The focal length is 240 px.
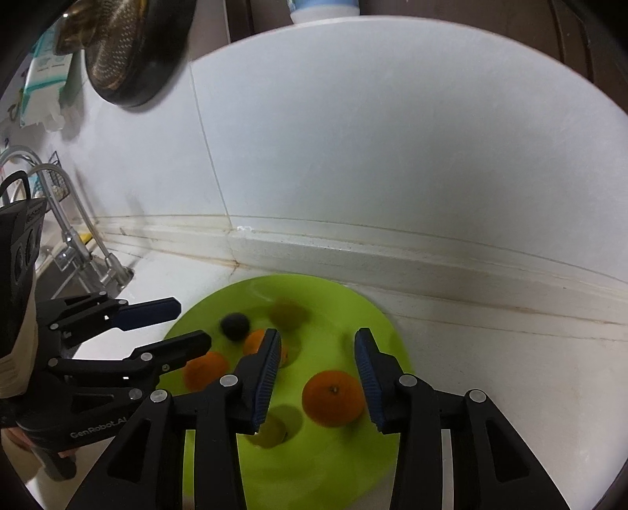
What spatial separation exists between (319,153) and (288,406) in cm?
19.7

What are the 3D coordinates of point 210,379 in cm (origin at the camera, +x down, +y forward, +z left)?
(7.6, 14.4, 7.4)

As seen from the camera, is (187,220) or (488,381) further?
(187,220)

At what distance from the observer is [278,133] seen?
0.583 feet

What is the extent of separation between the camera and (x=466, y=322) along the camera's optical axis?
194 mm

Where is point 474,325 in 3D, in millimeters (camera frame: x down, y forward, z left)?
(53, 190, -149)

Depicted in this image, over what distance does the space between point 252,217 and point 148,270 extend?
20.8cm

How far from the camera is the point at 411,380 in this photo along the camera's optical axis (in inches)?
2.95

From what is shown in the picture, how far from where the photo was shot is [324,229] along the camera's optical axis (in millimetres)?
232

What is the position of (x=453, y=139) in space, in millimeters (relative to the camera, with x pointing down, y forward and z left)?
(-94, 136, -98)

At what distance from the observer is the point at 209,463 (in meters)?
0.04

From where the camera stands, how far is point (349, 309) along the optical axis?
202mm

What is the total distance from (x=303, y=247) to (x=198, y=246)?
0.526ft

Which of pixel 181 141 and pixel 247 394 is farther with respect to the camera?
pixel 181 141

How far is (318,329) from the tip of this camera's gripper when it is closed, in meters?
0.07

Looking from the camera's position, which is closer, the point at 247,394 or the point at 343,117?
the point at 247,394

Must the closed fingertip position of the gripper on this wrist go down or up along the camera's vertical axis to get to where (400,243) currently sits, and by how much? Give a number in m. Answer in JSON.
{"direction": "up", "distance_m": 0.060}

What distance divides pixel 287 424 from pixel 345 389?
0.06 m

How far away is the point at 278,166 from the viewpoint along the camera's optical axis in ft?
0.66

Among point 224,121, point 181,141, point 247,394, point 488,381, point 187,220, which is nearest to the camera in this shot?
point 247,394

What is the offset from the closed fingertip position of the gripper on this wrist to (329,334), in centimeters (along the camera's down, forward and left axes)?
(1.8, 6.8, -0.9)

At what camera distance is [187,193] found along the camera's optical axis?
259 mm

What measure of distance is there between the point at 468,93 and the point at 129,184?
0.44 meters

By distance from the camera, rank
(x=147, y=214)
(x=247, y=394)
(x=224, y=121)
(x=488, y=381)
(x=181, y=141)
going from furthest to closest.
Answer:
(x=147, y=214)
(x=181, y=141)
(x=224, y=121)
(x=488, y=381)
(x=247, y=394)

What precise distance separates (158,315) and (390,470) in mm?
188

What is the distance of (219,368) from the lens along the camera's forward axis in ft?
0.50

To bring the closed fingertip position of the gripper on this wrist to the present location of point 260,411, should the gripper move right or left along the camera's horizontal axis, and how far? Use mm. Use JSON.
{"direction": "left", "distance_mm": 20}
